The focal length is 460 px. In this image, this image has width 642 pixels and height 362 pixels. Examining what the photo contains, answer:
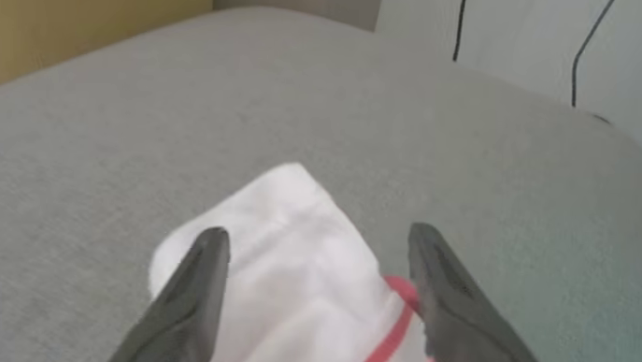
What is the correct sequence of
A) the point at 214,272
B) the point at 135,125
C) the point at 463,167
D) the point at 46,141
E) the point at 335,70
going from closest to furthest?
1. the point at 214,272
2. the point at 46,141
3. the point at 135,125
4. the point at 463,167
5. the point at 335,70

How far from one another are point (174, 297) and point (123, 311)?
0.116m

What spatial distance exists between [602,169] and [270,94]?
264 mm

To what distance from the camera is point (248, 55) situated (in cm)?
40.3

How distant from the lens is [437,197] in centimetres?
28.8

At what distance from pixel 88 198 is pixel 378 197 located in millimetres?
158

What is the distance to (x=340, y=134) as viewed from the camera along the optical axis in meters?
0.323

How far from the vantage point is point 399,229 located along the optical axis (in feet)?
0.837

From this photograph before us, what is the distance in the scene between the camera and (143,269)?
19.8 centimetres

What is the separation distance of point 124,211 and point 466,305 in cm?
18.9

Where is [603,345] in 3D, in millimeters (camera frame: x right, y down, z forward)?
(139, 81, 220)

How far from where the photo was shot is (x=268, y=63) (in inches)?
15.62

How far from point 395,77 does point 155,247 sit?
0.938 ft

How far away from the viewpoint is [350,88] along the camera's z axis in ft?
1.260

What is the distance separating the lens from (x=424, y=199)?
28.3 centimetres

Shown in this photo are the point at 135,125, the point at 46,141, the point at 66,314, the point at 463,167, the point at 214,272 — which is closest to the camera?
the point at 214,272

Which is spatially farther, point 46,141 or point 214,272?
point 46,141

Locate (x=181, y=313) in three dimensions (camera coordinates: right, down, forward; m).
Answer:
(-0.024, 0.023, 0.076)

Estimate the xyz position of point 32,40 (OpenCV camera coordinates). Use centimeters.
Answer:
(-28.6, -13.9, 45.0)

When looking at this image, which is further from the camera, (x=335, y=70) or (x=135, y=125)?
(x=335, y=70)

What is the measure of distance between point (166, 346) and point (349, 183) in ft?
0.698

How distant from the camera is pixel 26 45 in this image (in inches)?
17.65

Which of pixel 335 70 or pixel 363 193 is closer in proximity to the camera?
pixel 363 193
